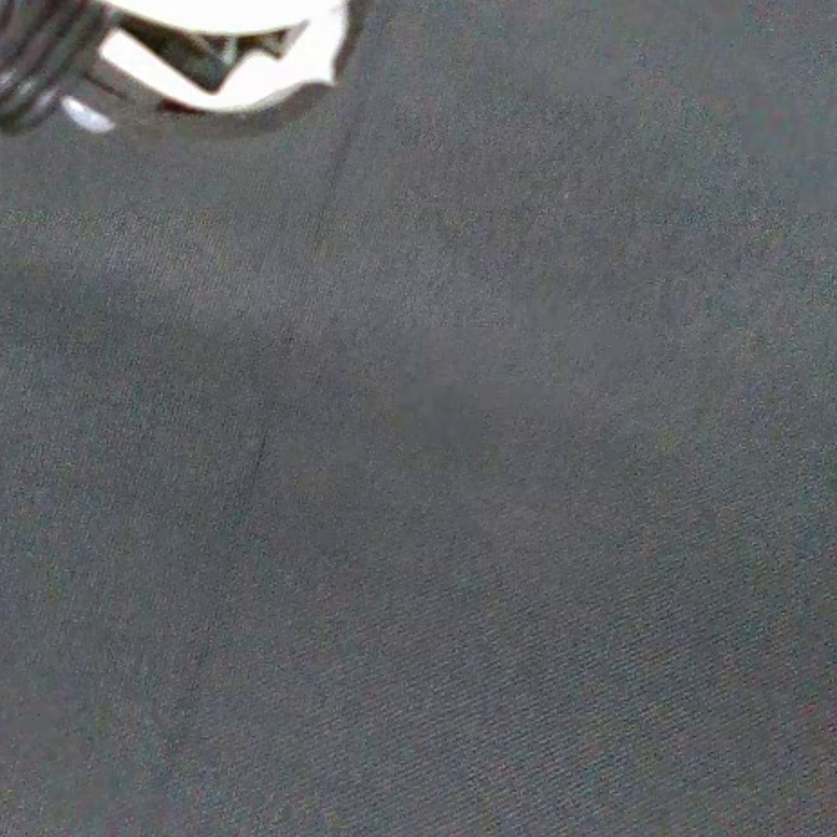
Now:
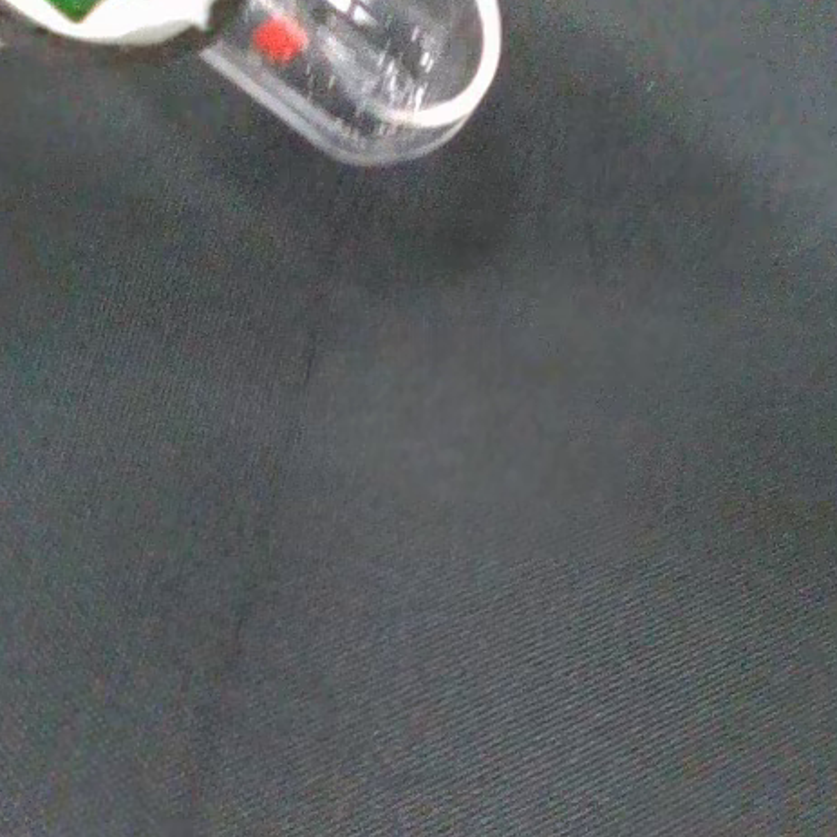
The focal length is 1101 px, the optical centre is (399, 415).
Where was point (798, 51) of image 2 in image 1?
[709, 148]
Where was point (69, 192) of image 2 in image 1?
[64, 311]
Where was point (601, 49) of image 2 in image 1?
[526, 158]
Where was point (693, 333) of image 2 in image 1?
[593, 412]
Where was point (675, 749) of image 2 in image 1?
[553, 770]
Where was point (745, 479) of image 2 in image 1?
[631, 540]
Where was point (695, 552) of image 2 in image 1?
[582, 604]
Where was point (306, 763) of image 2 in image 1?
[245, 781]
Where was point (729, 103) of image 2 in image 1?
[641, 202]
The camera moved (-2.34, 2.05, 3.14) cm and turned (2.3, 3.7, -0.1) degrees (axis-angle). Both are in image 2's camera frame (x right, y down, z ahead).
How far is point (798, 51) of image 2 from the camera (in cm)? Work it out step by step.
Match in image 1: (709, 148)
Lens distortion: small
With the camera's turn undone = (709, 148) rotated by (-2.3, -3.7, 0.1) degrees = (632, 199)
Disparity in x = 632 - 798 = -166 px
Pixels from centre = 632 - 399 = 233 px
Depth = (focal length · move right - pixels from centre · move ahead) / disparity = (1101 · (-2.34) - 233 · 3.14) / (-166) = (-2576.34 - 731.62) / (-166) = -3307.96 / (-166) = 19.9 cm
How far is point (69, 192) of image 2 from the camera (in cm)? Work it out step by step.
Match in image 1: (64, 311)
Lens distortion: small
With the camera's turn undone = (64, 311) rotated by (-2.3, -3.7, 0.1) degrees = (-14, 353)
Disparity in y = 353 - 192 = 161 px
Pixels from centre = 353 - 415 = -62 px
Depth = (focal length · move down - pixels from centre · move ahead) / disparity = (1101 · 2.05 - (-62) · 3.14) / 161 = (2257.05 - (-194.68)) / 161 = 2451.73 / 161 = 15.2 cm
